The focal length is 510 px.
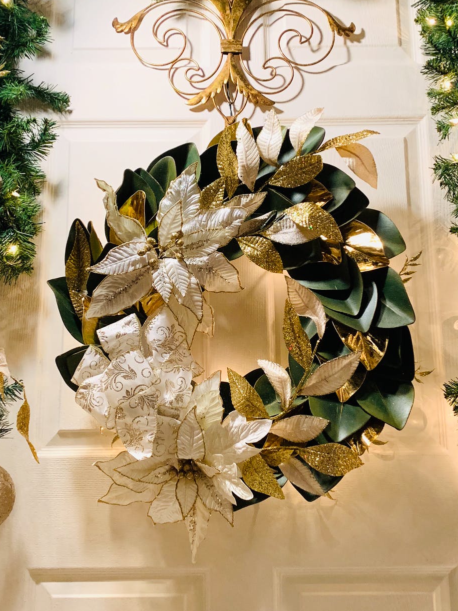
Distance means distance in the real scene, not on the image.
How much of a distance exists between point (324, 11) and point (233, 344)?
0.63 meters

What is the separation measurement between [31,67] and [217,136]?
411 millimetres

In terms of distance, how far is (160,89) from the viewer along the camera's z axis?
936 mm

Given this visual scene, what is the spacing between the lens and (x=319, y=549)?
84cm

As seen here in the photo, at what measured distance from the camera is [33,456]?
82cm

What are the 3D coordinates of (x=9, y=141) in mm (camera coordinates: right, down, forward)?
(-374, -281, 870)

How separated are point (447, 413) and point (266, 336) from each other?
332 mm

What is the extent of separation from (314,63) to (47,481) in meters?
0.87

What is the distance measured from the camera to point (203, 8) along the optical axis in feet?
3.06

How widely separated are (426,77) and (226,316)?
1.88 feet

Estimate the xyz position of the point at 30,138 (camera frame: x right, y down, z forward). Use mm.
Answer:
(-350, -295, 900)

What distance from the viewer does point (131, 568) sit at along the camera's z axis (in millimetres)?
838

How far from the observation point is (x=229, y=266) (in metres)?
0.71

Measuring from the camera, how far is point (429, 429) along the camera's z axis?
2.87 feet

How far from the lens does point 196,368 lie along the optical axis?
28.4 inches

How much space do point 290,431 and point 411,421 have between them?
267mm

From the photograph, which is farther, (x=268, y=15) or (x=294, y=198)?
(x=268, y=15)

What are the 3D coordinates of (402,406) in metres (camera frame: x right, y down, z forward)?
(0.25, 0.14, 0.74)

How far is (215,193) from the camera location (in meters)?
0.74

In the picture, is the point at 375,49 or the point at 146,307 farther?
the point at 375,49
